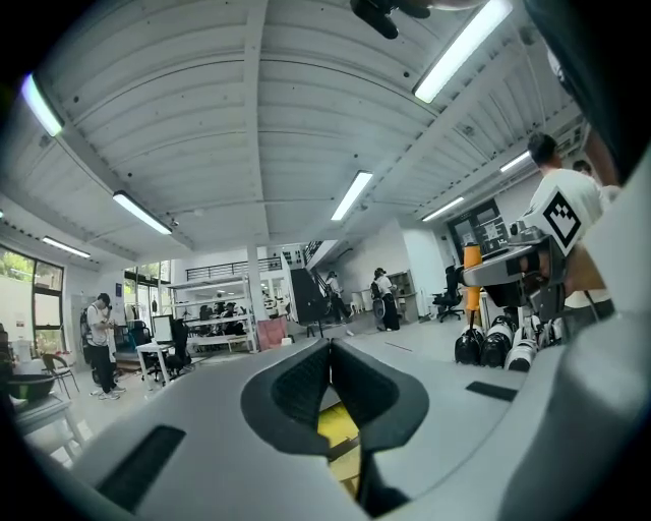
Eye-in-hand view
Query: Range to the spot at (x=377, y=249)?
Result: about 4.720 metres
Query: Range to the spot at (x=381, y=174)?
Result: about 2.330 metres
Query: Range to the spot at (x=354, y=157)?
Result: about 1.887 metres
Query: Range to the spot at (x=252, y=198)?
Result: about 2.289 metres
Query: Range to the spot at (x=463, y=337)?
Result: about 1.290 metres
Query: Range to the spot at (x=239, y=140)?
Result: about 1.274 metres
